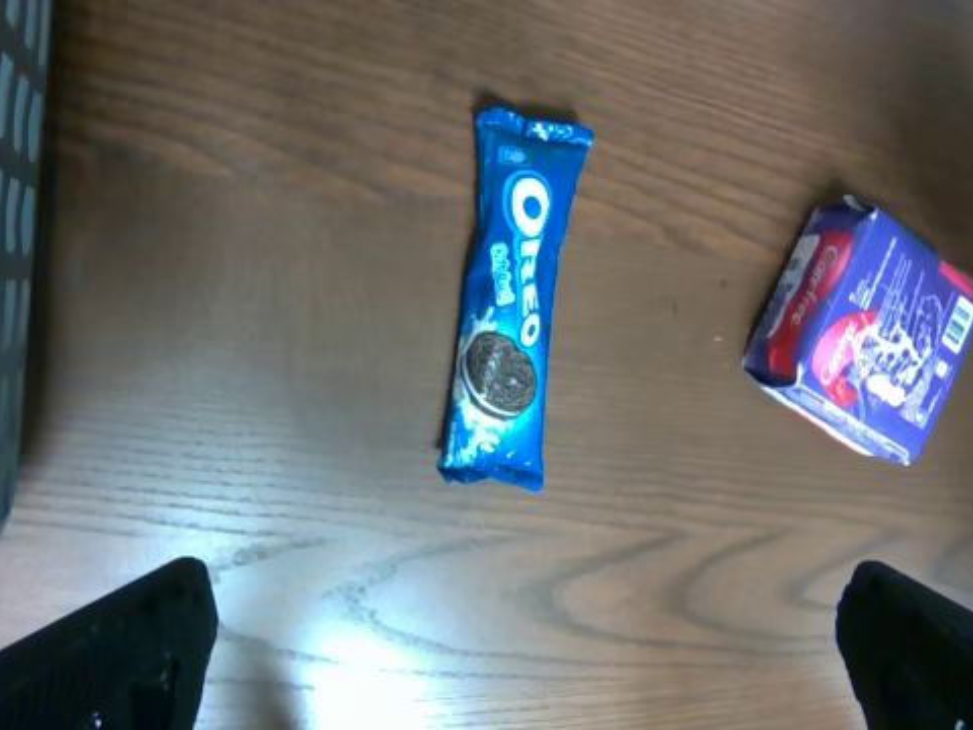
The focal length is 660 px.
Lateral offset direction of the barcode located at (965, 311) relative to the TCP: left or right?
It's right for the barcode located at (965, 311).
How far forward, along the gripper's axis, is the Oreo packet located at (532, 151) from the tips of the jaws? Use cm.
Around 28.6 centimetres forward.
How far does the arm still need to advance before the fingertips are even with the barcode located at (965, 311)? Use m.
Roughly 0.315 metres.
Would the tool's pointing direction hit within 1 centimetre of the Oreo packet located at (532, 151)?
nope
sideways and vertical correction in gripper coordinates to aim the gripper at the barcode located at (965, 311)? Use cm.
You'd move 28.0 centimetres right and 7.7 centimetres down.
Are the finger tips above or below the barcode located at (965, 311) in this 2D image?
The finger tips appear below the barcode located at (965, 311) in the 2D image.
